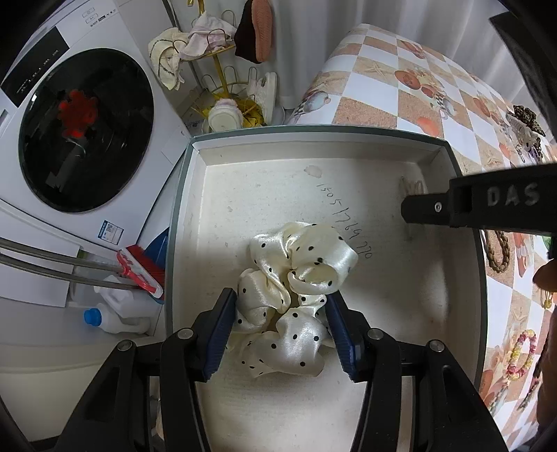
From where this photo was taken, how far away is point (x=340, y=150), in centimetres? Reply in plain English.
I'd say 15.5 centimetres.
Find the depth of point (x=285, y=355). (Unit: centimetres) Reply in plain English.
It's about 9.1 centimetres away.
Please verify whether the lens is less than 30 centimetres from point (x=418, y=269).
Yep
